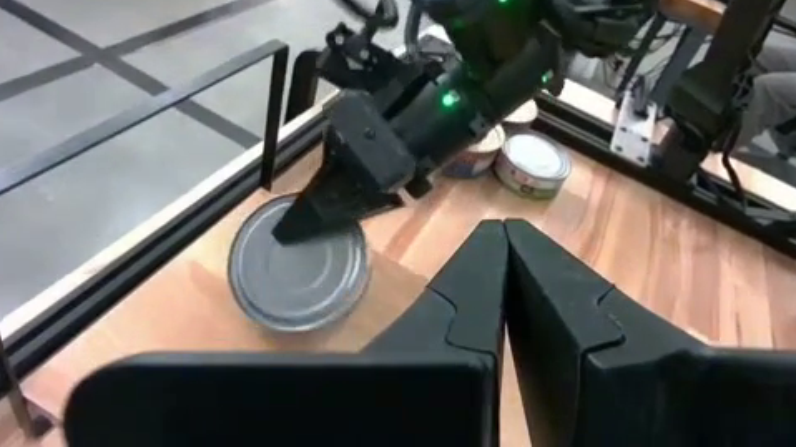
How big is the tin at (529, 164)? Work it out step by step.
Actual span ~ 7.7 cm
Edge pixels: (502, 151), (564, 182)
Span in pixels = sqrt((564 - 502)**2 + (182 - 151)**2) = 69 px
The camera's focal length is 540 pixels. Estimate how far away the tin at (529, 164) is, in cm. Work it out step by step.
Depth = focal length * actual span / span in pixels = 540 * 7.7 / 69 = 60.3 cm
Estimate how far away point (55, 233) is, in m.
1.35
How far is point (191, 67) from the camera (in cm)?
203.9
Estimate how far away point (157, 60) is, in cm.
200.9
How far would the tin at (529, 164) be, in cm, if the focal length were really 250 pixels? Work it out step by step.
Depth = focal length * actual span / span in pixels = 250 * 7.7 / 69 = 27.9 cm
